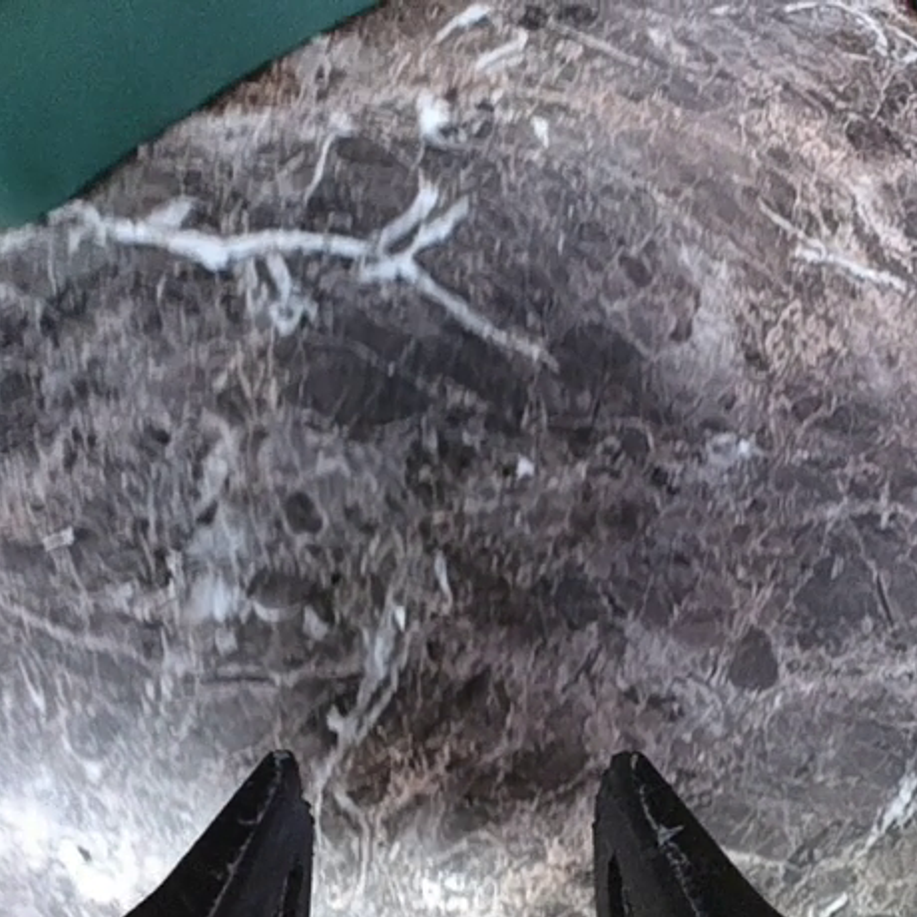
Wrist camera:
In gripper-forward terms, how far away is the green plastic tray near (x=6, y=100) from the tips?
It's 64 millimeters.
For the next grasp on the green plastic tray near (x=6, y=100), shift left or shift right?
Left, as far as I can tell.
